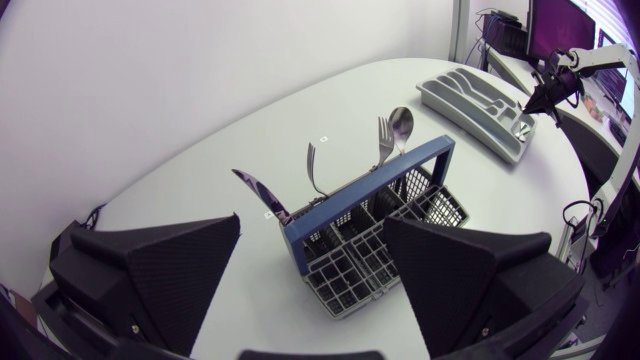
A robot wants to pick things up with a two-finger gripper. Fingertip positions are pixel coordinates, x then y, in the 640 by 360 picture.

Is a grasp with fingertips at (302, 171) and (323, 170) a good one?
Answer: Yes

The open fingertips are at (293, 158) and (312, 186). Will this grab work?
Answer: No

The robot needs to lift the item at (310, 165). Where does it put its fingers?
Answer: [[299, 171], [326, 171]]

